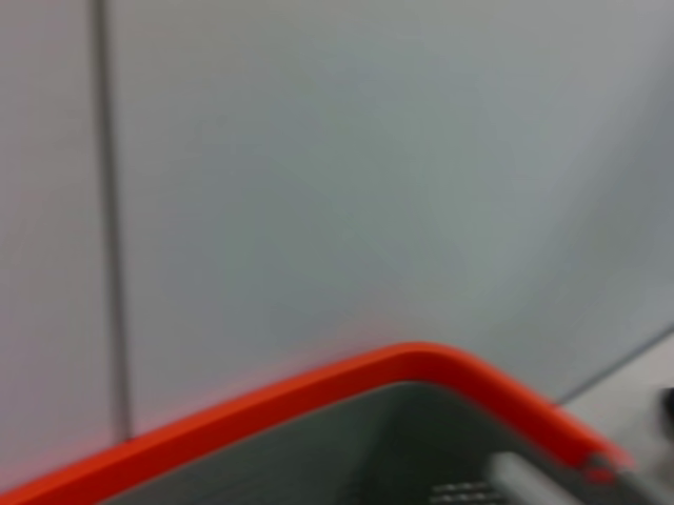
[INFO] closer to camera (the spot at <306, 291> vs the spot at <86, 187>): the spot at <86, 187>
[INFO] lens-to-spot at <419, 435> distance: 41.9 centimetres
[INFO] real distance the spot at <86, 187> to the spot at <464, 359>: 24.0 centimetres
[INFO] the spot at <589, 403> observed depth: 64.3 centimetres
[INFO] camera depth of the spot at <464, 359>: 38.6 centimetres
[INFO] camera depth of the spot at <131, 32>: 22.6 centimetres
